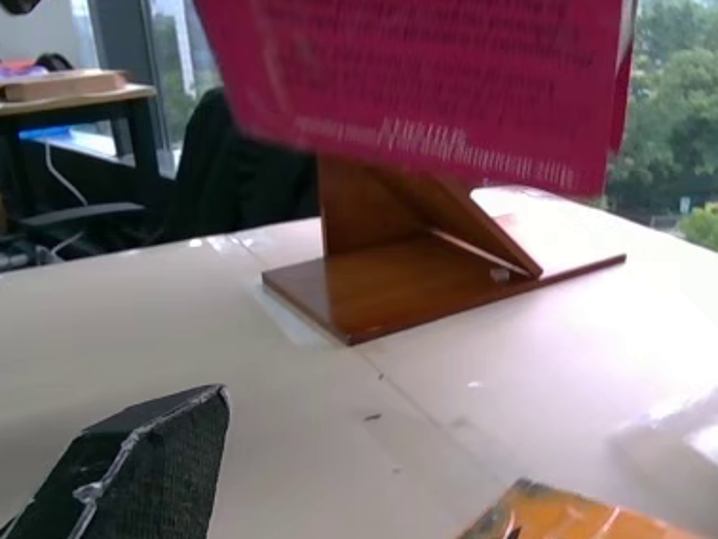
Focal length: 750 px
depth of the spot at (264, 315)
The spot at (264, 315) sits about 563 millimetres away.
depth of the lifted book located at (420, 10)
The lifted book located at (420, 10) sits about 245 millimetres away.
depth of the spot at (371, 372)
The spot at (371, 372) sits about 471 millimetres away.
depth of the spot at (187, 467)
The spot at (187, 467) sits about 89 millimetres away.
depth of the spot at (536, 435)
The spot at (536, 435) sits about 394 millimetres away.
depth of the spot at (513, 97)
The spot at (513, 97) sits about 246 millimetres away.
the spot at (206, 528) further than 120 millimetres from cam
Yes or no?
no
Estimate how far from the lens the spot at (593, 55) is.
Roughly 227 millimetres.
